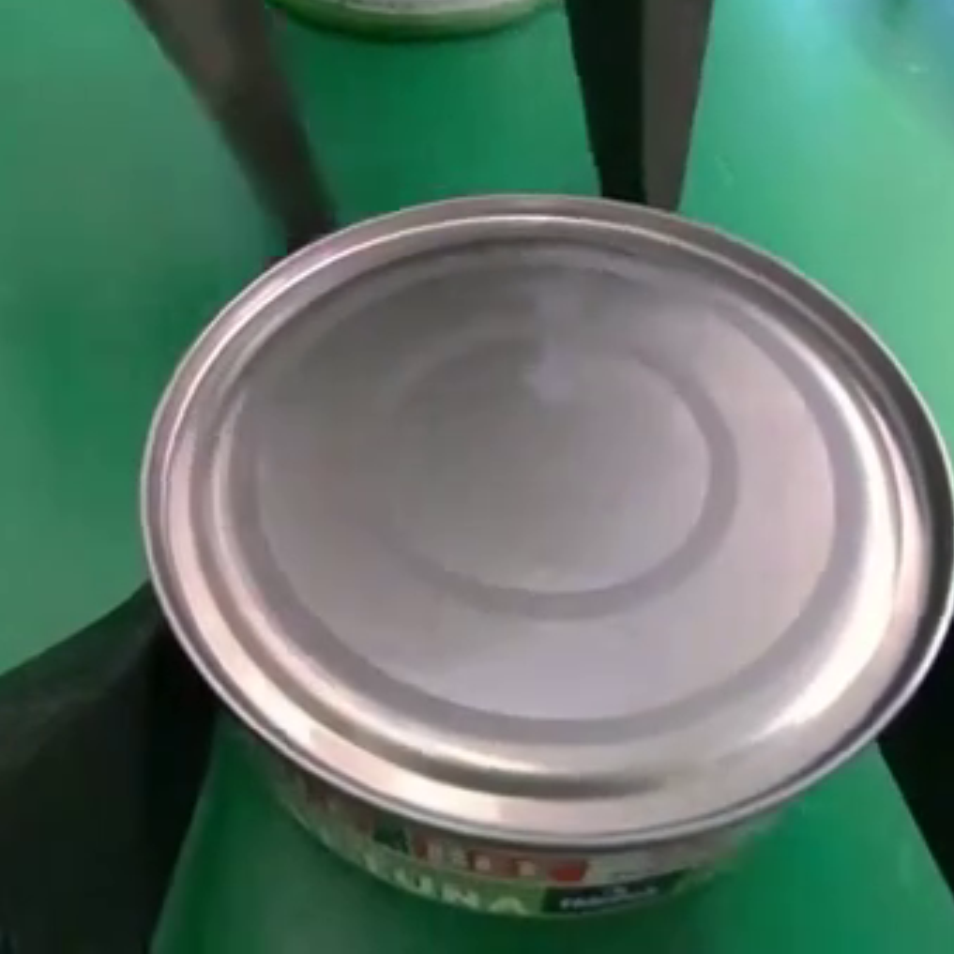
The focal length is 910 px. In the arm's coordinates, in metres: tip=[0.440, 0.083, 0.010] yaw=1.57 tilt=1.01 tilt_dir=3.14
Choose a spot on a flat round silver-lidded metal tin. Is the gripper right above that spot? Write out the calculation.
Flat round silver-lidded metal tin: pixel (550, 522)
Where the gripper would land: (540, 605)
Gap right in the image ≈ -0.001 m
Gap up in the image ≈ -0.004 m
Image right, in the arm's axes = (cos(yaw), sin(yaw)) = (cos(1.57), sin(1.57)) = (0.001, 1.000)
Image up, in the arm's axes = (-sin(yaw), cos(yaw)) = (-1.000, 0.001)
Move = gap right · image right + gap up · image up = -0.001 · (0.001, 1.000) + (-0.004) · (-1.000, 0.001) = (0.004, -0.001) m
New position = tip + move = (0.440, 0.083) + (0.004, -0.001) = (0.444, 0.082) m
Length of the move = √(0.004² + (-0.001)²) = 0.004 m
Lined up (within 0.02 m)? 0.004 < 0.02, so yes
